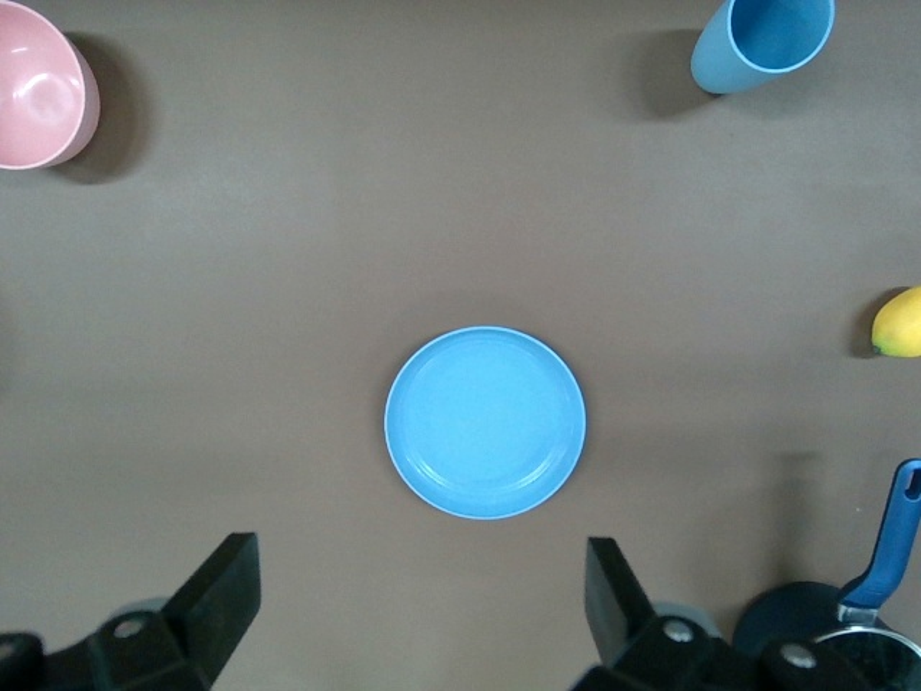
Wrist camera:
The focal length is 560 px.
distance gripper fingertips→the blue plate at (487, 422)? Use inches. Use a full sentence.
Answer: From the end effector fingertips to the blue plate at (487, 422) it is 15.9 in.
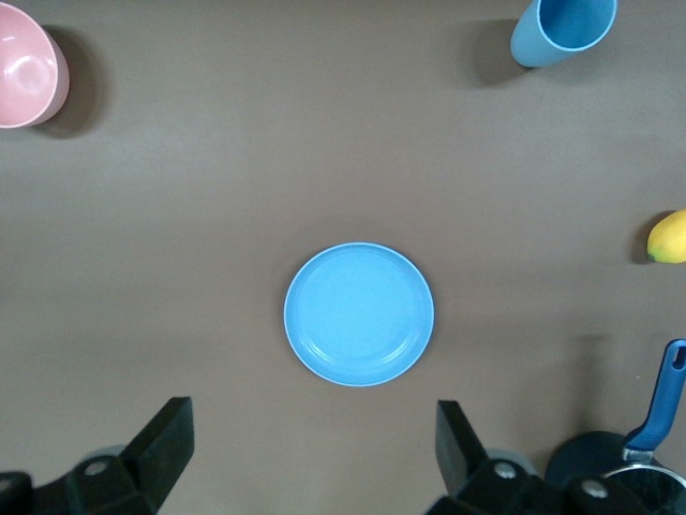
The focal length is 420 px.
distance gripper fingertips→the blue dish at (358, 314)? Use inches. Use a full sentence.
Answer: From the end effector fingertips to the blue dish at (358, 314) it is 15.9 in.
